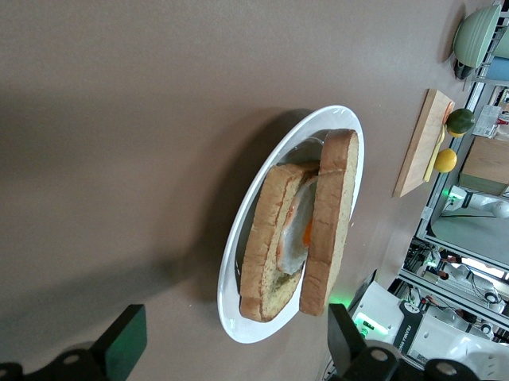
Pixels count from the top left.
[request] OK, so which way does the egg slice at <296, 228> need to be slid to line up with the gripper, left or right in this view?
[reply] Left
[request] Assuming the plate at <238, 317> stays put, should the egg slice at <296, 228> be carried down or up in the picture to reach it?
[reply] Down
